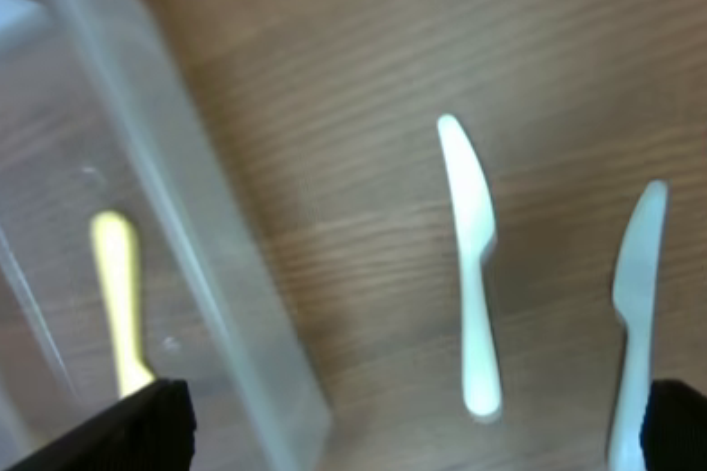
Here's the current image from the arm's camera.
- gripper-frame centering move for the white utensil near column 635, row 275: right by 13 cm / down by 10 cm
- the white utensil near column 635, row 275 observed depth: 33 cm
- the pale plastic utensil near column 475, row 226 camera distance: 34 cm
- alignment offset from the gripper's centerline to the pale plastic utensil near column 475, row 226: right by 4 cm / down by 8 cm
